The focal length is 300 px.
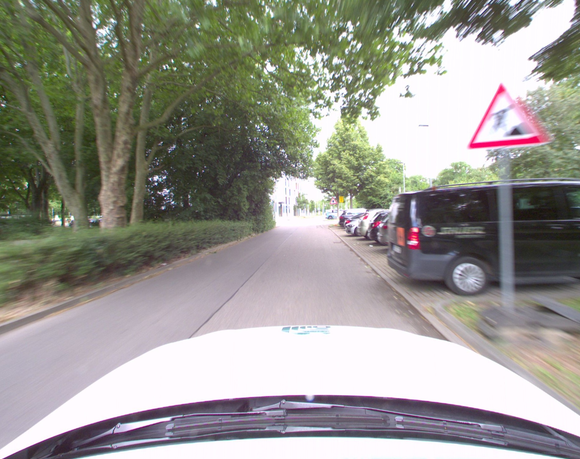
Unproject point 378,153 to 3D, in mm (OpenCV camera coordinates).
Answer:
(8708, -7492, 29230)

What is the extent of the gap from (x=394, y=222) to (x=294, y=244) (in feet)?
28.2

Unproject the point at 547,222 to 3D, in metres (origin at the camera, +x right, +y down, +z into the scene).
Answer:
(4.31, -0.12, 4.89)

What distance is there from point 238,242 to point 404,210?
39.3 ft

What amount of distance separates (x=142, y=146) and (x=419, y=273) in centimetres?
1232

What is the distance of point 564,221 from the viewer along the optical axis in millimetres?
4780

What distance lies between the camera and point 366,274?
7.23m

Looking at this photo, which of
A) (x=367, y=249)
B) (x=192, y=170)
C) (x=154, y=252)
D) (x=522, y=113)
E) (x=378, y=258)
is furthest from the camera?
(x=192, y=170)

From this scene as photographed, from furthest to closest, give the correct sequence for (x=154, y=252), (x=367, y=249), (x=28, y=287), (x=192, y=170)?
(x=192, y=170) → (x=367, y=249) → (x=154, y=252) → (x=28, y=287)

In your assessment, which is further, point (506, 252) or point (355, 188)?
point (355, 188)

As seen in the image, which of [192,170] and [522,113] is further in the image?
[192,170]

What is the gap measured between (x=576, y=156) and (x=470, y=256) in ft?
52.0

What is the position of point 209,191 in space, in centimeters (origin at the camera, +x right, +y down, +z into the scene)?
(-454, -218, 1712)

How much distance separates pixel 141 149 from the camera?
511 inches

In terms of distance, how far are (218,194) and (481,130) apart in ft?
50.8

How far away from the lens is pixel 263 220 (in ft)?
73.0

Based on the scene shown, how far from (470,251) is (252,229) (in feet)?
52.0

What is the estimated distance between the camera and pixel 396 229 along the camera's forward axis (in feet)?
18.7

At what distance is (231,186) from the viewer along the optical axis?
19181mm

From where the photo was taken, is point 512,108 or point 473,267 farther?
point 473,267

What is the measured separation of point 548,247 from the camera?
487 cm

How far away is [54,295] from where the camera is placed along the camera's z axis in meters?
5.36

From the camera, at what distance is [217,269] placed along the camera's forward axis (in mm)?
8309
